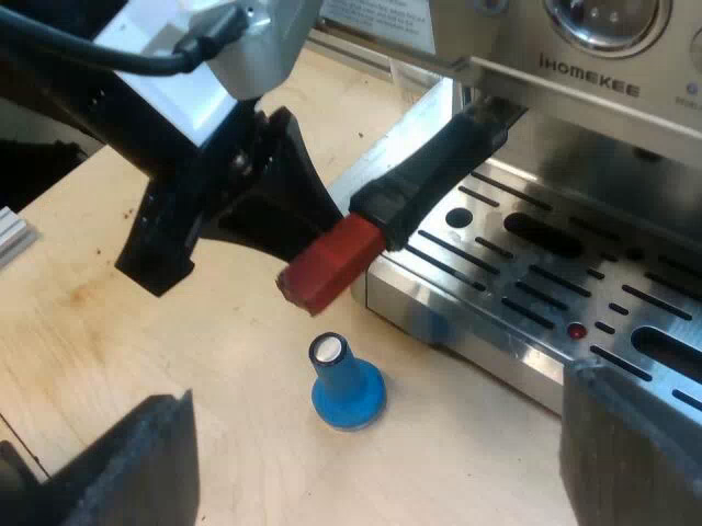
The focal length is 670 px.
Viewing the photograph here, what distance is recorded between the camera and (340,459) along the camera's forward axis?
44.2cm

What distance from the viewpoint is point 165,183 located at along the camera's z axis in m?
0.26

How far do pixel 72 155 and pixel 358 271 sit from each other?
5.468 feet

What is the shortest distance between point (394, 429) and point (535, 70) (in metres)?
0.27

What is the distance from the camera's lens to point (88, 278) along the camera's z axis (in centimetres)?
58.7

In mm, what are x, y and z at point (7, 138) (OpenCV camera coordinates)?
(-875, -339, 1672)

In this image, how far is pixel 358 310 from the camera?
510mm

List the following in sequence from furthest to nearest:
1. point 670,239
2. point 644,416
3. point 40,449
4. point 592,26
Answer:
point 40,449, point 670,239, point 592,26, point 644,416

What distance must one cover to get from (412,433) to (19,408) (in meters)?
0.31

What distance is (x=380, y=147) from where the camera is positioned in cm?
53.6

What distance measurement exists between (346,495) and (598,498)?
13.67 inches

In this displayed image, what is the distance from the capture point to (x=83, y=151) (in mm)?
1765

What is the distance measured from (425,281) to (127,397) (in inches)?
9.53

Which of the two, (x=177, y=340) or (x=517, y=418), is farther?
(x=177, y=340)

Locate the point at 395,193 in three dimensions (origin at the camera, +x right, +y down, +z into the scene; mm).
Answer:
(15, -37, 298)

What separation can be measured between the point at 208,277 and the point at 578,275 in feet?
0.98

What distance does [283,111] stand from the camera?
303 mm

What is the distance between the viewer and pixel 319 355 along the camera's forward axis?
41.1 centimetres

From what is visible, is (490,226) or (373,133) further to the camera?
(373,133)

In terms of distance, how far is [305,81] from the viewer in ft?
2.28

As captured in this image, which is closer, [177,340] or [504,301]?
[504,301]

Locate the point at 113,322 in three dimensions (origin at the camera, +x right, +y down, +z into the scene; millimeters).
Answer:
(-202, 39, 551)

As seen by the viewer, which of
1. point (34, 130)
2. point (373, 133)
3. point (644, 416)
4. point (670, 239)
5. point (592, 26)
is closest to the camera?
point (644, 416)
